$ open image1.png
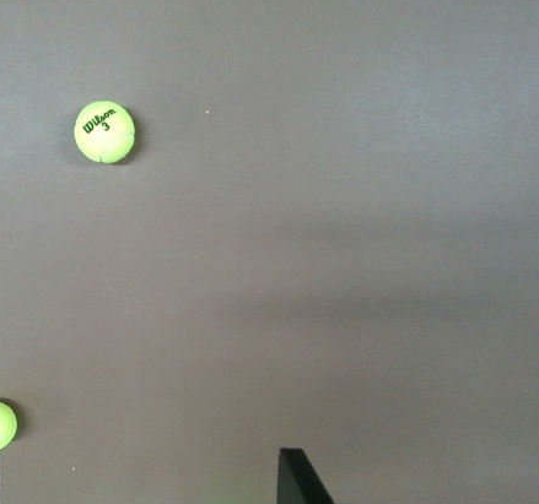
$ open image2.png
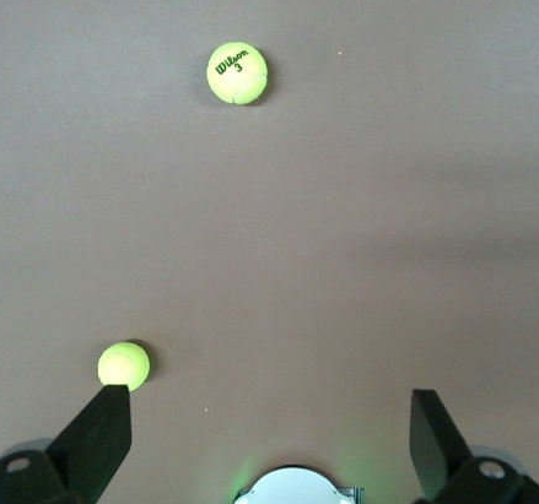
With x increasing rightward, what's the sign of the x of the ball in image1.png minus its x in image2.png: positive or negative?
Negative.
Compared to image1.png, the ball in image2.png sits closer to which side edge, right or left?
Right.
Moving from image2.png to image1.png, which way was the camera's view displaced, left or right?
Right.
